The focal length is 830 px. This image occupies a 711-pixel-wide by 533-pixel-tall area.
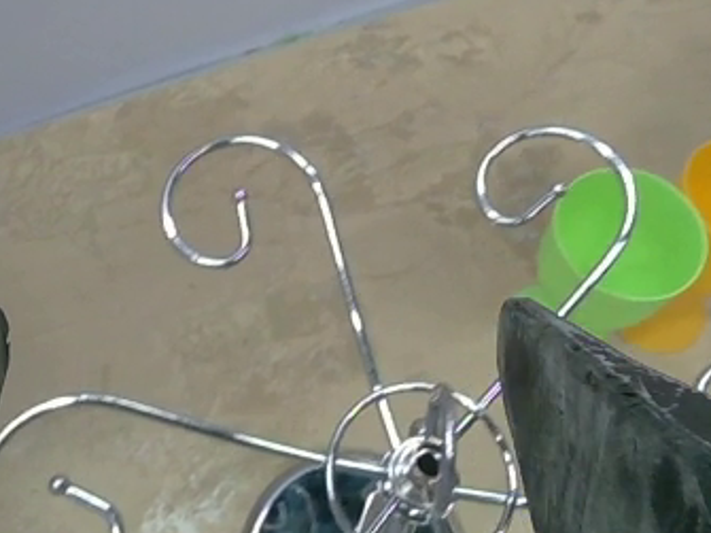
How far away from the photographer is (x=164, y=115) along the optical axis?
0.685 meters

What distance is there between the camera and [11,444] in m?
0.565

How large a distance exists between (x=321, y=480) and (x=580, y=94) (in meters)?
0.396

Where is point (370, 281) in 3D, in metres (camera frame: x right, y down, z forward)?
(0.010, 0.010, 0.633)

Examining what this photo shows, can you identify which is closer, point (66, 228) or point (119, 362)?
point (119, 362)

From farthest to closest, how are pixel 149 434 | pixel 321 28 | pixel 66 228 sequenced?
pixel 321 28 > pixel 66 228 > pixel 149 434

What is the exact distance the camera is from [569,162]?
68.8cm

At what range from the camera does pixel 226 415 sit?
1.917 ft

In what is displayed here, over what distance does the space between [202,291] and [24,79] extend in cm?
23.1

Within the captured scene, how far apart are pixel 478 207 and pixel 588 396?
0.563 m

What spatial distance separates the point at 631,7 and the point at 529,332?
2.347 feet

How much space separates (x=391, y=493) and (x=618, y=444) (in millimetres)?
162

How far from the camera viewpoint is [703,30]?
75.5 cm

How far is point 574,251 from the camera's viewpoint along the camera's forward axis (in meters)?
0.531

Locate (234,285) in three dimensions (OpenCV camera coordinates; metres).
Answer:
(-0.092, 0.014, 0.625)

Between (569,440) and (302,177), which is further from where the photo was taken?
(302,177)

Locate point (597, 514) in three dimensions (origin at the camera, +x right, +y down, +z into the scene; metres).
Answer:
(0.030, 0.030, 0.108)

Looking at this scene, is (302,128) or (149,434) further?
(302,128)

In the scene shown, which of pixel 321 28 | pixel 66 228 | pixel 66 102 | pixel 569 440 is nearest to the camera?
pixel 569 440

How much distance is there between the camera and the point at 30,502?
1.809ft

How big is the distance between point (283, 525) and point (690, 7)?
0.586 metres

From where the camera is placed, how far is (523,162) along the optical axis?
685 millimetres

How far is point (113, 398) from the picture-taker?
571 millimetres
